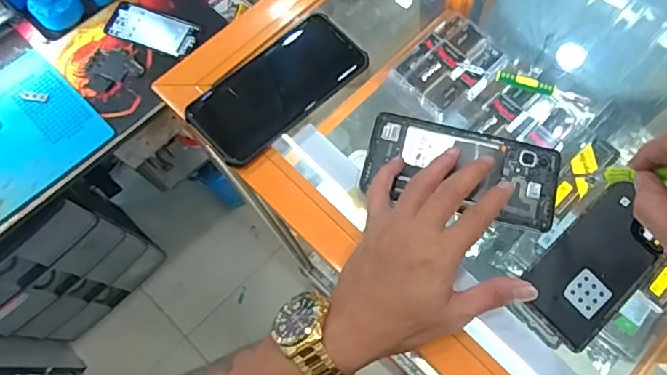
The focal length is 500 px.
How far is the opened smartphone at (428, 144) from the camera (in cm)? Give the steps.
Opposite edges: (366, 152), (556, 193)
Actual span parallel to the image plane ≈ 16.0 cm
Apparent span = √((556 − 366)² + (193 − 152)²) = 194 px
Depth = focal length × actual span ÷ apparent span = 500 × 16.0 ÷ 194 = 41.2 cm
